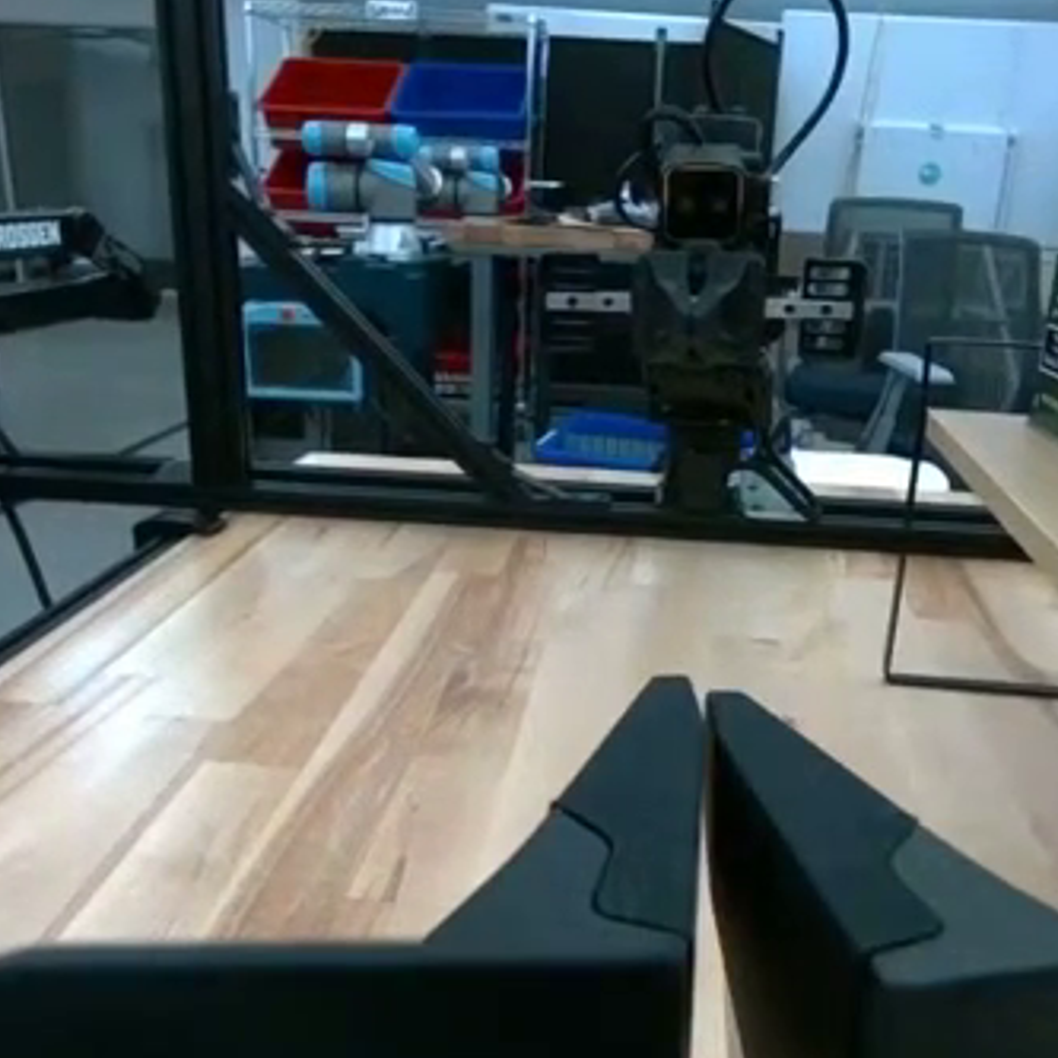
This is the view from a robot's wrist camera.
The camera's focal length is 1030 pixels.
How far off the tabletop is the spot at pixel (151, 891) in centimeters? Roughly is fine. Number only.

0

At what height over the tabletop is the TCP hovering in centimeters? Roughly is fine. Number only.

20

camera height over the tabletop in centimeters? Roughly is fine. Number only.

25

